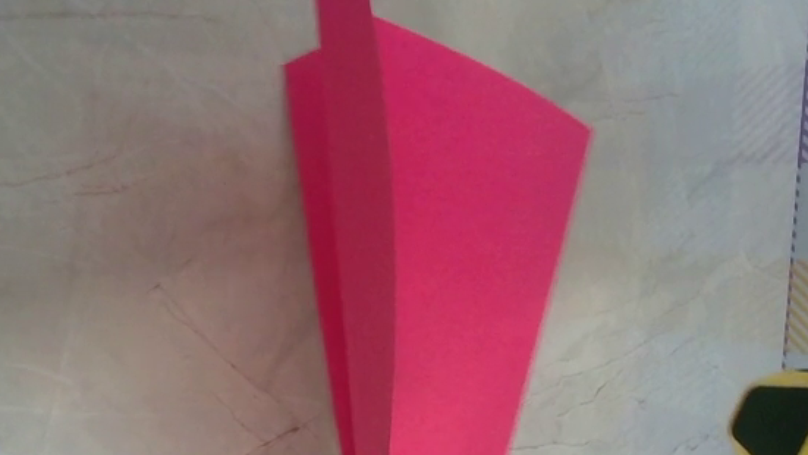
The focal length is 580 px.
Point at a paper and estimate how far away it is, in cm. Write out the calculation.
Location: (452, 166)
Edge pixels: (349, 452), (452, 52)
Size in the image = √((452 - 349)² + (452 - 52)²) = 413 px
Actual size ≈ 13.3 cm
Distance from the camera = focal length · actual size / size in the image = 580 · 13.3 / 413 = 18.7 cm
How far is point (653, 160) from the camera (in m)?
0.29
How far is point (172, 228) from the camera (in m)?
0.14
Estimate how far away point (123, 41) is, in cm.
12.5
